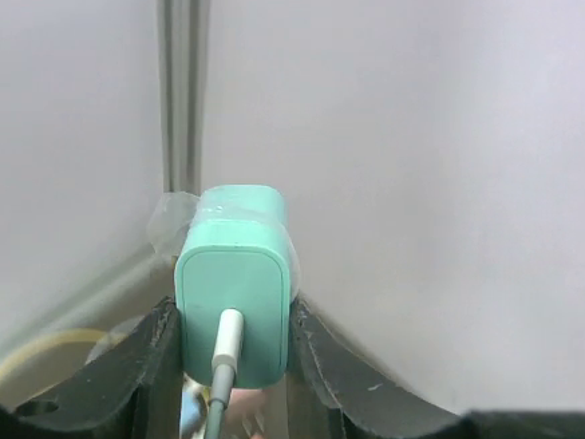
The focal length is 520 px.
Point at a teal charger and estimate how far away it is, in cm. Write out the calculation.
Pixel: (238, 252)
Opposite edges: (176, 286), (291, 286)
Apparent size = 291 − 176 = 115 px
Physical size ≈ 2.8 cm
Depth = focal length × physical size ÷ apparent size = 520 × 2.8 ÷ 115 = 12.7 cm
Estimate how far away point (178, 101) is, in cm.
49.8
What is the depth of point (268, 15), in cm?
38.6
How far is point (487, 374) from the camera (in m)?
0.409
